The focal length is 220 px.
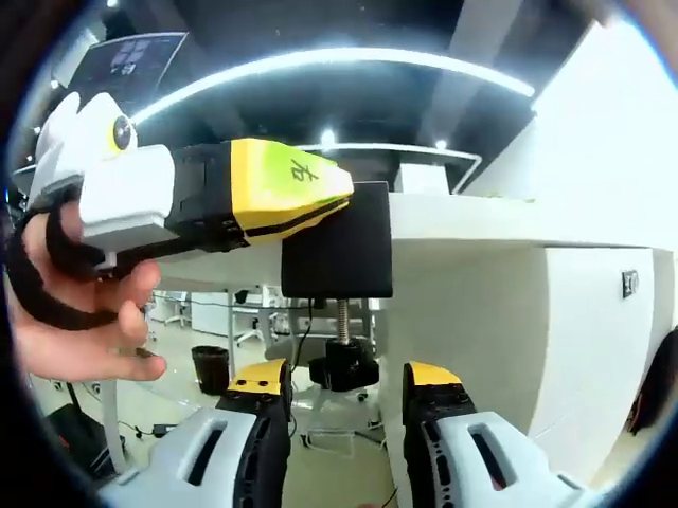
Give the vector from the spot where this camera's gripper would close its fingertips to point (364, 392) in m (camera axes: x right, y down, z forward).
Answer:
(0.080, 0.793, 1.068)

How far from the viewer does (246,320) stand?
7.934ft

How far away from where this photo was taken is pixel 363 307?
49.20 inches

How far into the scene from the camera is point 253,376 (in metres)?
0.080

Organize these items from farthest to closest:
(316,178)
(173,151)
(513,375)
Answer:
(513,375) → (316,178) → (173,151)

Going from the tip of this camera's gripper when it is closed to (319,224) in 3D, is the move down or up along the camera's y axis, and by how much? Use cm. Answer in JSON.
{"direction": "up", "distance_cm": 6.9}

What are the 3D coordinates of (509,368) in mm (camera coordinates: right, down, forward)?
(128, 92, 129)

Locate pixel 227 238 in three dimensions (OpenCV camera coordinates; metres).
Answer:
(-0.046, -0.006, 0.075)

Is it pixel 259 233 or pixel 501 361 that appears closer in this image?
pixel 259 233

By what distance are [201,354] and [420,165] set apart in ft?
12.093

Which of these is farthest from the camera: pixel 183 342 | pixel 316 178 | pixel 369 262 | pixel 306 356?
pixel 183 342

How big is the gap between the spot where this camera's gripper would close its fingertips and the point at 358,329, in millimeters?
1197

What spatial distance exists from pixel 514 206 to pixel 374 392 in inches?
55.29

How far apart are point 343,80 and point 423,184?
1.961m

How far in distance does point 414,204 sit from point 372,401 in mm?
1319

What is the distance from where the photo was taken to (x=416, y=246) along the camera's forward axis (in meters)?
0.113

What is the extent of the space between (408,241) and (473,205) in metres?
0.042

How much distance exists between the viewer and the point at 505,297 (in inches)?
5.87

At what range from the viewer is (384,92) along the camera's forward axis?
7.168 ft

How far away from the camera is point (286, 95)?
2.143 meters

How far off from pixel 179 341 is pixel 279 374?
106.22 inches

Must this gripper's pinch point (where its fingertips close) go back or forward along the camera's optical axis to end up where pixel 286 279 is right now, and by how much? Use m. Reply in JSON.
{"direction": "back", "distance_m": 0.032}

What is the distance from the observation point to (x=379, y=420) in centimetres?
88.3

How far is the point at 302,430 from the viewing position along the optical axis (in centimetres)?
77.1

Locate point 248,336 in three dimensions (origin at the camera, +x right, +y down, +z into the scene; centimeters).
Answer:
(-120.7, 95.9, 233.3)

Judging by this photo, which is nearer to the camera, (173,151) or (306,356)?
(173,151)

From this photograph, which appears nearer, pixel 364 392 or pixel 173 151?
pixel 173 151
